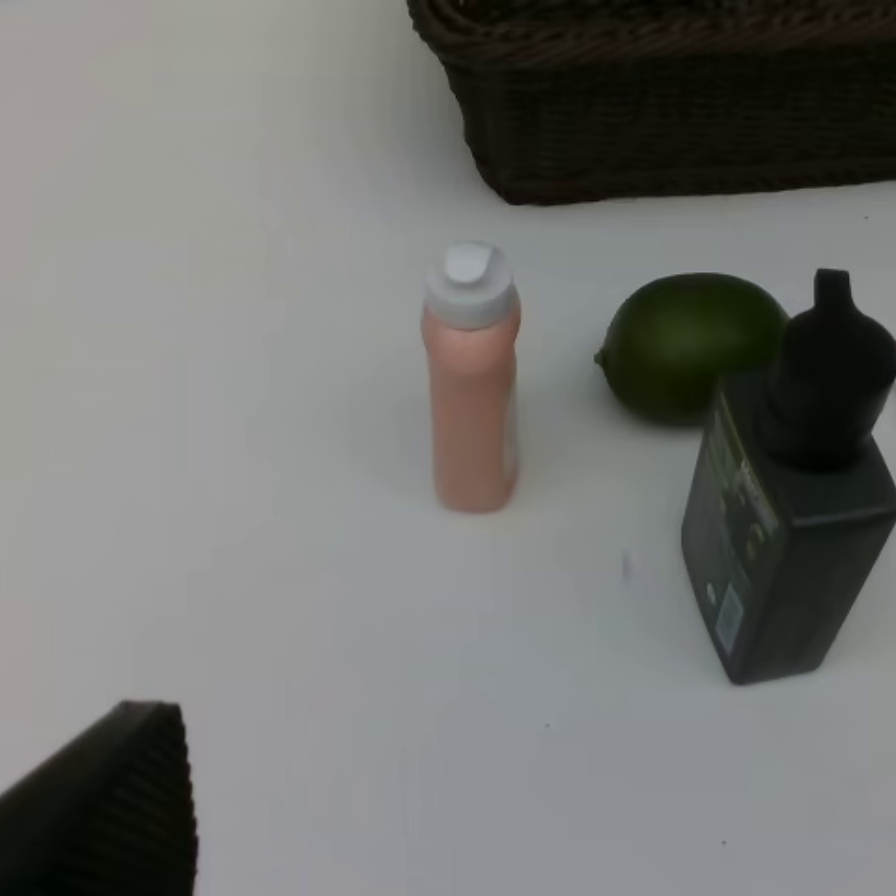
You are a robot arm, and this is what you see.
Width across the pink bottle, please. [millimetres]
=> 30
